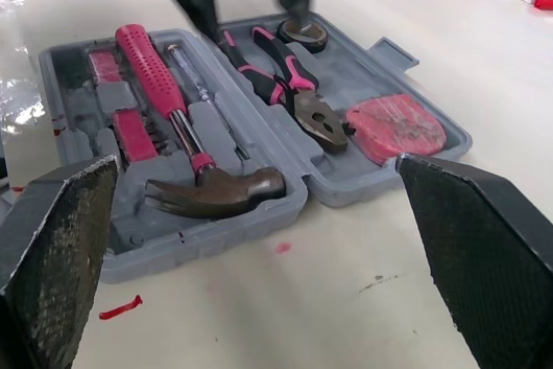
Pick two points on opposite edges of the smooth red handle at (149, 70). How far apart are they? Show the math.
True size ≈ 2.1 cm
Edges: (138, 77), (163, 64)
Apparent size = √((163 − 138)² + (77 − 64)²) = 28 px
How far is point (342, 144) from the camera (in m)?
0.248
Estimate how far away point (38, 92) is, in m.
0.299
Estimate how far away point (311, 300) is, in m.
0.193
